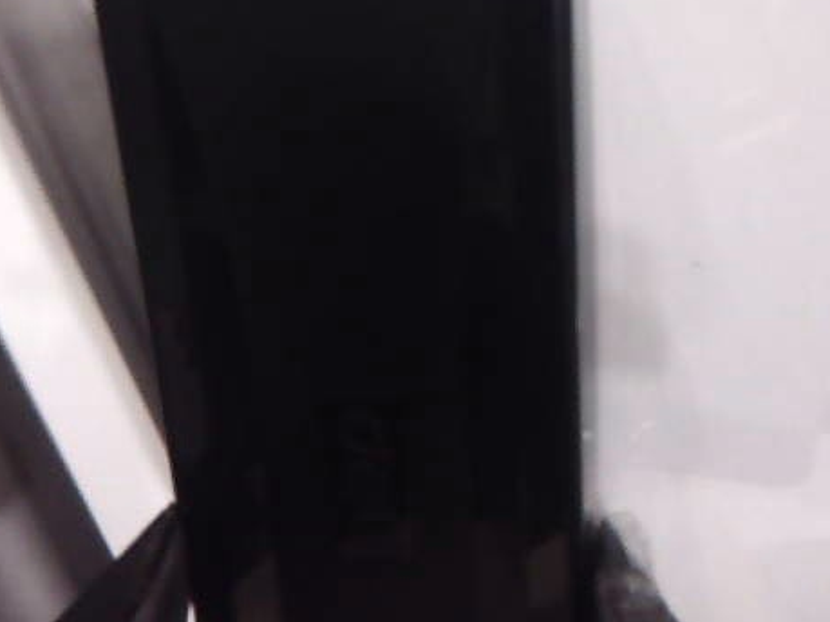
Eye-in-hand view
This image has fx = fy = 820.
**Question:** With respect to the glossy whiteboard at 818,109, is the black eraser on the right or the left as seen in the photo?
**Answer:** left

**Question:** Retreating from the glossy whiteboard at 818,109: gripper down or up in the image?
**Answer:** down

**Question:** In this photo, which way must the black eraser travel vertically to reach the glossy whiteboard at 818,109: up or down?
**Answer:** up

